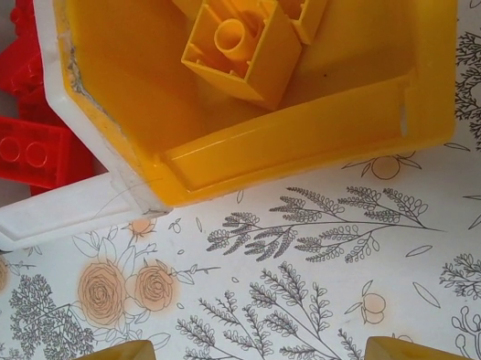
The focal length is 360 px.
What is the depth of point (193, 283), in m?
0.195
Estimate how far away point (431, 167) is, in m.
0.150
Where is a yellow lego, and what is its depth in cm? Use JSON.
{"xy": [236, 47], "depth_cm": 13.6}
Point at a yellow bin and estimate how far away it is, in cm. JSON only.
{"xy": [308, 137], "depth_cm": 13.0}
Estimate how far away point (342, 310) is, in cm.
16.3
